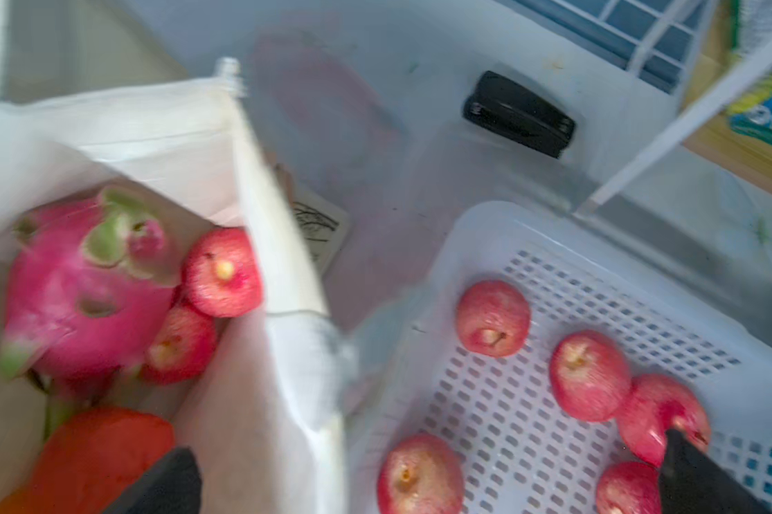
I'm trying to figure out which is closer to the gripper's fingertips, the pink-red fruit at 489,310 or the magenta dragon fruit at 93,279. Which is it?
the magenta dragon fruit
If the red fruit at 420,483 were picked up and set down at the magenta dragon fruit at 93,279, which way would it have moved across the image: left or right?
left
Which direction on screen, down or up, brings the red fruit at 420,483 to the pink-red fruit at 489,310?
up
